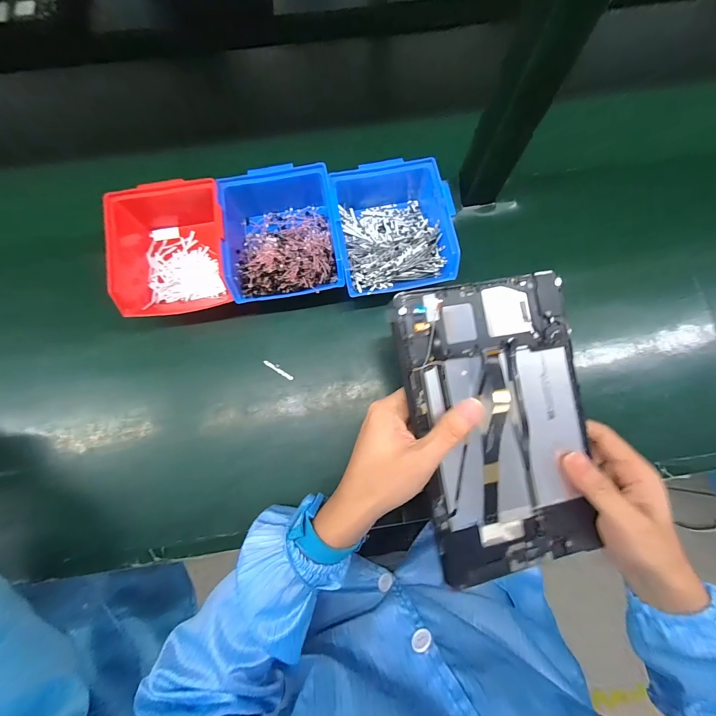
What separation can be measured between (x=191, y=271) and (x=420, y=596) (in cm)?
45.1

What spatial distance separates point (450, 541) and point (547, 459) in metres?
0.111

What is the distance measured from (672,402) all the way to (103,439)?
639 millimetres

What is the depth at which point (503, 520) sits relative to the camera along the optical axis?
10.57 inches

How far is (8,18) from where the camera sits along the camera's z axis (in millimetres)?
461

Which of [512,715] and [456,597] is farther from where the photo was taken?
[456,597]

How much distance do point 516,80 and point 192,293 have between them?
0.375 m

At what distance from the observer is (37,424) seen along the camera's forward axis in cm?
36.4

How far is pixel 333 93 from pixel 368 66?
0.117 m

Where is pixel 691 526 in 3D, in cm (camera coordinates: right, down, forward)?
(109.3, 55.2, 106.0)

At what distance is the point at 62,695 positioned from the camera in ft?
0.851

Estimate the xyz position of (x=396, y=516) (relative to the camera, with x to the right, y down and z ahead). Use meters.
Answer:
(0.040, 0.166, 0.338)

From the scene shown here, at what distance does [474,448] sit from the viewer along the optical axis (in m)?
0.269

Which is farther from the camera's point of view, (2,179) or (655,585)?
(2,179)

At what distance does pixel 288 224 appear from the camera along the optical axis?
40.0 cm

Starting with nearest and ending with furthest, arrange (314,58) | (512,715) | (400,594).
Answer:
(512,715) → (400,594) → (314,58)

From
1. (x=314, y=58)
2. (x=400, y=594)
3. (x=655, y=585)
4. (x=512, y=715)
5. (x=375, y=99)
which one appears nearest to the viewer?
(x=512, y=715)

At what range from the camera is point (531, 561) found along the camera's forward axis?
0.266 meters

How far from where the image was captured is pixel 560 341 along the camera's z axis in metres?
0.280

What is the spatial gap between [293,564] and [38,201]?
0.653 meters

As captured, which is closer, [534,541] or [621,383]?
[534,541]

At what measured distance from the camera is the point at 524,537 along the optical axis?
268mm

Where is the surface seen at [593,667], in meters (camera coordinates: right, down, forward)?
(0.373, 0.491, 0.513)
